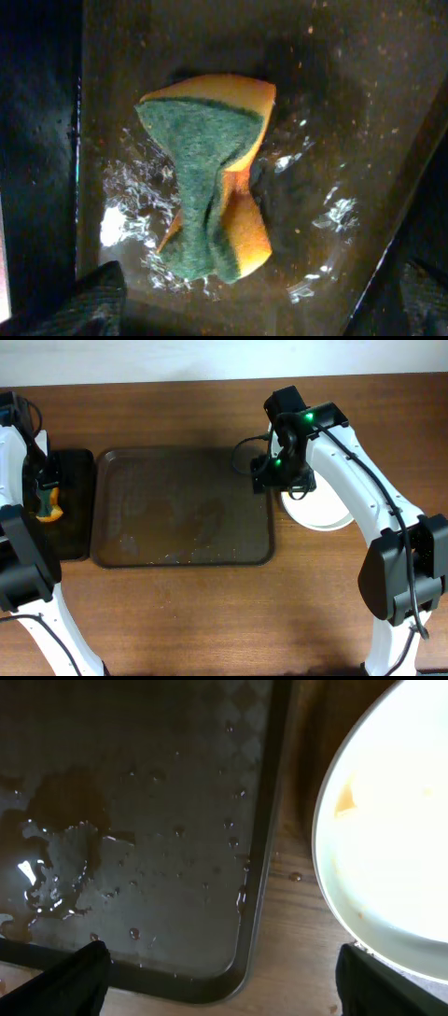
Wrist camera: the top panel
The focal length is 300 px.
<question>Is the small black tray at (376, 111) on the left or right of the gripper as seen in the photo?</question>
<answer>Right.</answer>
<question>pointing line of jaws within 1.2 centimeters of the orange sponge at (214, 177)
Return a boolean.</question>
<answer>False</answer>
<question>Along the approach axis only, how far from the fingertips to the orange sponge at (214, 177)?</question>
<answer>Around 4.0 centimeters.</answer>
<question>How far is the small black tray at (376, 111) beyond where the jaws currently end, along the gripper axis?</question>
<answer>Around 6.4 centimeters.</answer>
